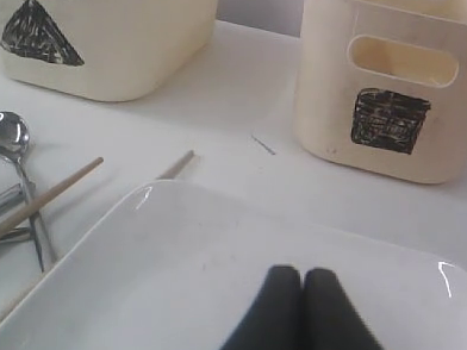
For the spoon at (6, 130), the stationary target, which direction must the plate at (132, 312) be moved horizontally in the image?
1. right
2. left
2. left
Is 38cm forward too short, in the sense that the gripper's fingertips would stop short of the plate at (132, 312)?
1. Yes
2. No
2. No
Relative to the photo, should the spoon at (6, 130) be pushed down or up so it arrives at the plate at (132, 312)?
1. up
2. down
2. down
